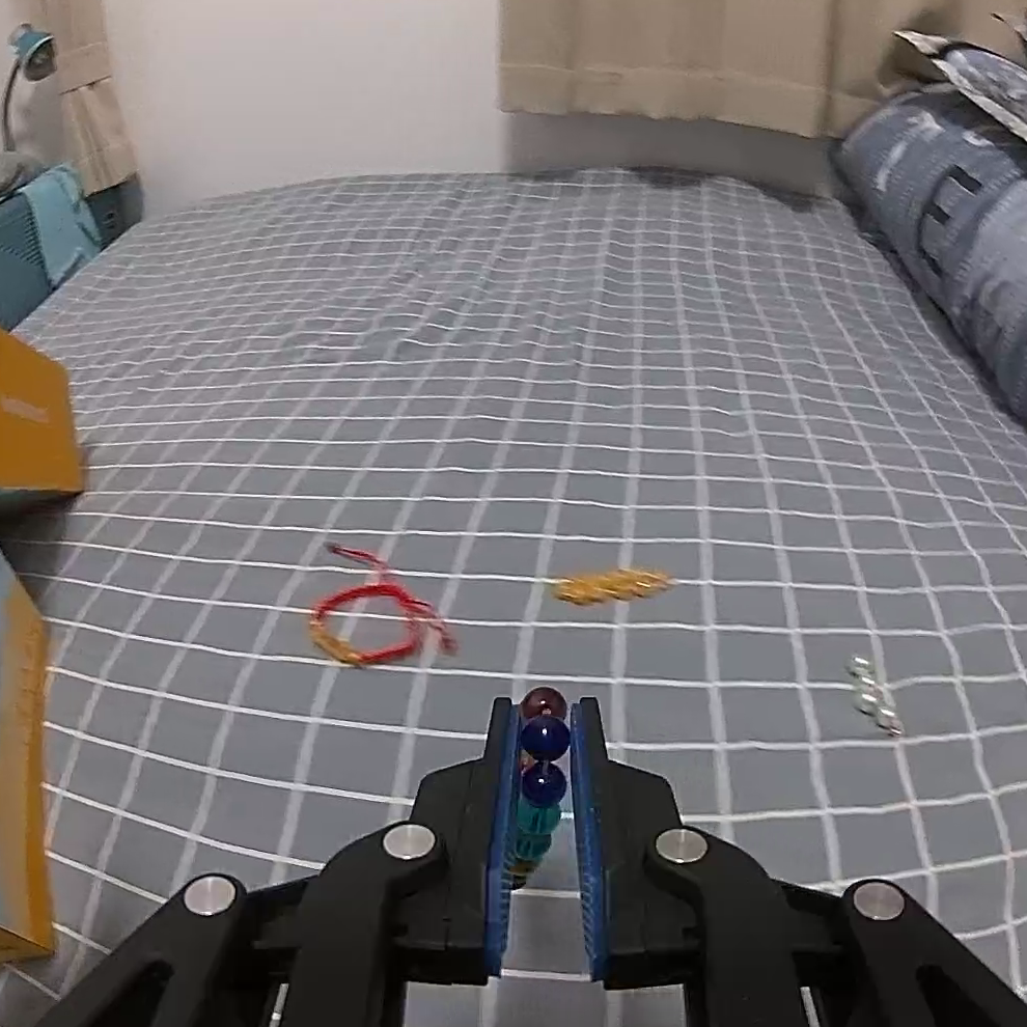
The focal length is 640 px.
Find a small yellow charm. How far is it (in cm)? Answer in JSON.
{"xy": [623, 582], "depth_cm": 37.0}
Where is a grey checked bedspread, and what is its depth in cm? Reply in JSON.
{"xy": [502, 385], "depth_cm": 56.2}
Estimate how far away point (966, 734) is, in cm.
28.3
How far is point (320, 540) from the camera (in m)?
0.403
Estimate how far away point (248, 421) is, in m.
0.525
